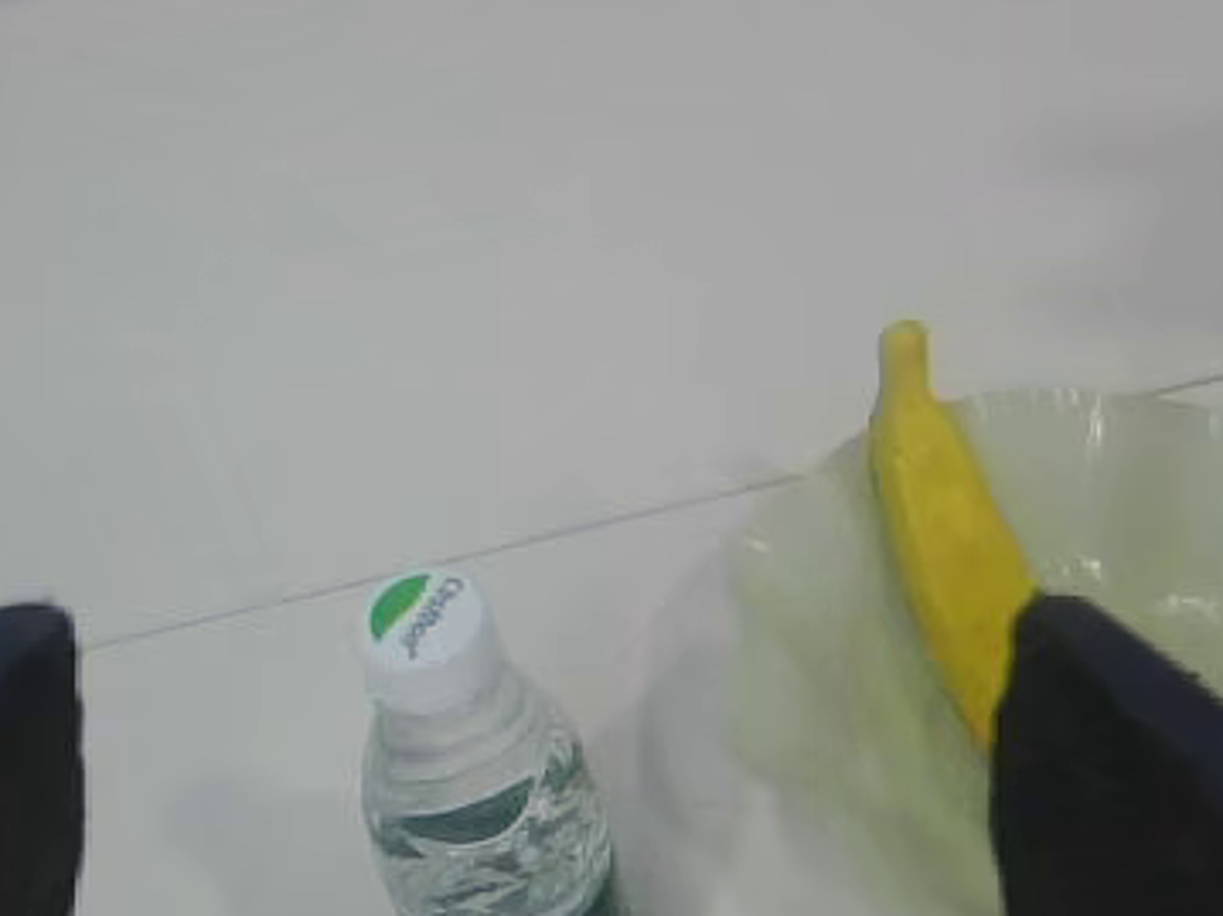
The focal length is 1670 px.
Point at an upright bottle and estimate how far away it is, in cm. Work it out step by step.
Location: (495, 839)
Opposite edges: (375, 866), (595, 783)
Span in pixels = sqrt((595 - 375)^2 + (866 - 783)^2) = 235 px
Actual span: about 5.9 cm
Distance = focal length * actual span / span in pixels = 1670 * 5.9 / 235 = 41.9 cm
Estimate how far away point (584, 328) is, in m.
0.745
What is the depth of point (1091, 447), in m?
0.577
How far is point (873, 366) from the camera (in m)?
0.694
